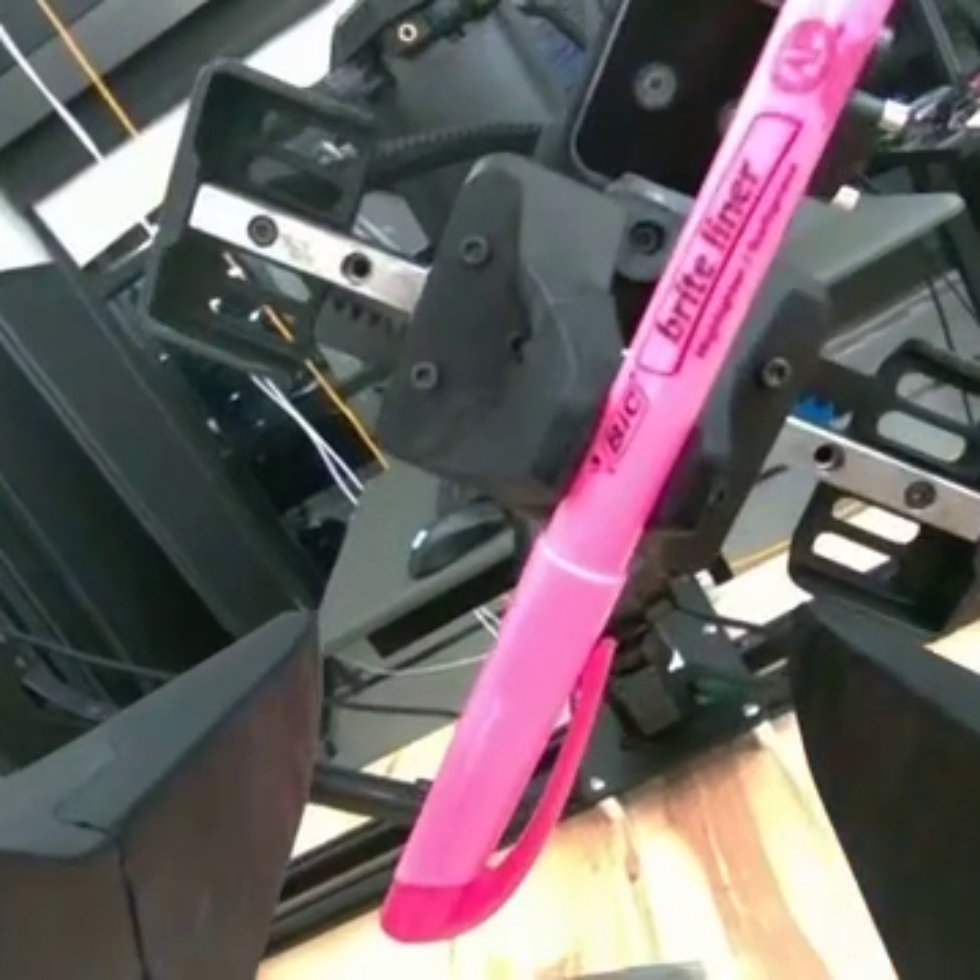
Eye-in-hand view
Up or down from the gripper's aim in the wrist cam: how far to the pink highlighter at column 646, row 434? A rough figure will do.
=> Up by 3 centimeters
Report the depth value at the pink highlighter at column 646, row 434. A rough figure will do.
=> Roughly 9 centimeters
